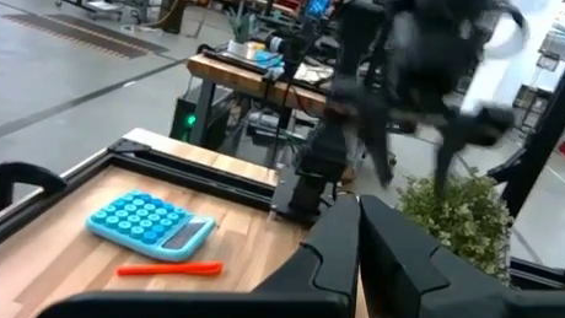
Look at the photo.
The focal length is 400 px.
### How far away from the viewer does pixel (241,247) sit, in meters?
0.645 meters or so.

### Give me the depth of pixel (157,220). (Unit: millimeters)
Its depth is about 610 millimeters.

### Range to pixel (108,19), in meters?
It's roughly 5.610 meters from the lens.

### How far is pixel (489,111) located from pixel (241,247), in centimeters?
My estimate is 43.1 centimeters.

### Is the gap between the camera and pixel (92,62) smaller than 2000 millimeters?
No

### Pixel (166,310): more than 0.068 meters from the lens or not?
No

